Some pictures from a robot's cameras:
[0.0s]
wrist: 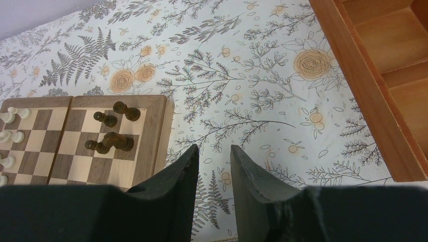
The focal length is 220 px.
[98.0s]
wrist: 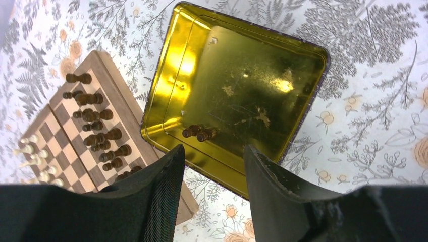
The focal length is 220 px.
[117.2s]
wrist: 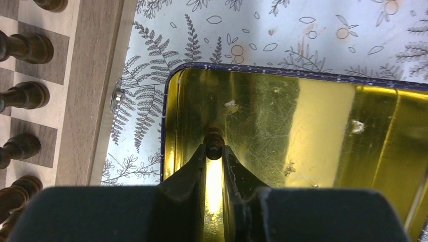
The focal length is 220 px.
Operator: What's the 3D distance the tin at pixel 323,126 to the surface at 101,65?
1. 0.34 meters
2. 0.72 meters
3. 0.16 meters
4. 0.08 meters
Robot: 3.
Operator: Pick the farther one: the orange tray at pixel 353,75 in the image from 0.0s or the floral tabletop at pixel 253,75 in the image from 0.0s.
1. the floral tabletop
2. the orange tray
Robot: 1.
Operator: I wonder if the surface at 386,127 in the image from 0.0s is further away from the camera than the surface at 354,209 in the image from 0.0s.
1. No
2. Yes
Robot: 2.
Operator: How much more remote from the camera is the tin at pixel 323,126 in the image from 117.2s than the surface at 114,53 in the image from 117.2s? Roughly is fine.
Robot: 0.03 meters.
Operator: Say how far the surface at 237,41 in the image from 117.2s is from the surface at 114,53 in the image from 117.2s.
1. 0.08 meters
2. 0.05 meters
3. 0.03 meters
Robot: 1.
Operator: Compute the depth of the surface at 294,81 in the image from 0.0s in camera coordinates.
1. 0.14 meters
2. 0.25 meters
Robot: 2.
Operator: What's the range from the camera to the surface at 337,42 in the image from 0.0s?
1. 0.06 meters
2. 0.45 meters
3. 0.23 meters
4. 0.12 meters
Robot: 3.
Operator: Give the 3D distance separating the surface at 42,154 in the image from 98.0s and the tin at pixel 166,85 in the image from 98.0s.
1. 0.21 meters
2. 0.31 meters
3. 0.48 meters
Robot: 2.
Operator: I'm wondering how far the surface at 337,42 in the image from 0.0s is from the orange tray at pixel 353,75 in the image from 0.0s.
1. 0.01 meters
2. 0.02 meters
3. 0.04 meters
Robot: 3.
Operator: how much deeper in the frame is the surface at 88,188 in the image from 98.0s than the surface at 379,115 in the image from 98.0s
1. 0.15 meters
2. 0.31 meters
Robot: 1.
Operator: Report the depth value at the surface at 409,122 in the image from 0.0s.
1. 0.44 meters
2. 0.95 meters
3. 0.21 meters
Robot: 3.
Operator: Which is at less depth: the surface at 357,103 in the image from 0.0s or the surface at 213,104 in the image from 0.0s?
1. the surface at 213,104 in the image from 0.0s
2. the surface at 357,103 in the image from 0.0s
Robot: 2.
